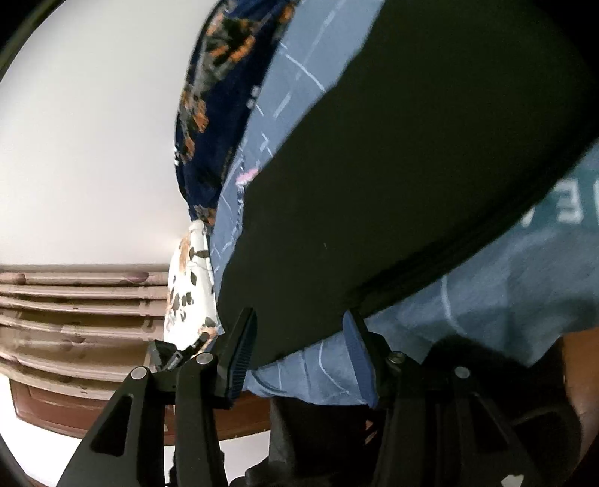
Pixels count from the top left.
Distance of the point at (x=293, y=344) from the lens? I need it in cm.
22.3 cm
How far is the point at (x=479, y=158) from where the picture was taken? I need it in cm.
6.8 cm
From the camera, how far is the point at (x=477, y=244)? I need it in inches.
3.1 in
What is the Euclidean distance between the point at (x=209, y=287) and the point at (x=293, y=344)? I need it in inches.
23.8 in
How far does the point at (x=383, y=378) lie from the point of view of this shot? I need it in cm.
7.0 cm
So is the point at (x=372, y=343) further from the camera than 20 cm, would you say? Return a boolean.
false
